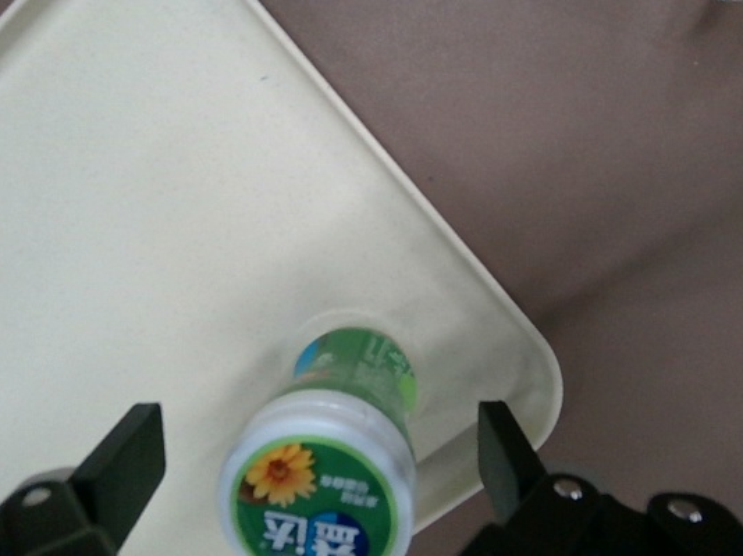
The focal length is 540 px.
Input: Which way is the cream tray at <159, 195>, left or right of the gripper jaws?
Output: Left, as far as I can tell.
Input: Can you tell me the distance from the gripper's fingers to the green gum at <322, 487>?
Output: About 0.022 m.
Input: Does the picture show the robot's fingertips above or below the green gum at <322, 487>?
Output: The robot's fingertips appear above the green gum at <322, 487> in the picture.
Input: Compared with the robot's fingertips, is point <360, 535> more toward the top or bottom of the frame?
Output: Point <360, 535> is closer to the bottom edge than the robot's fingertips.
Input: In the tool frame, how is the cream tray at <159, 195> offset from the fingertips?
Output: You'd move 0.075 m left, 0.056 m up and 0.077 m forward.
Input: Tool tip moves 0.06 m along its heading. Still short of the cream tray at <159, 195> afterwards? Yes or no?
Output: Yes
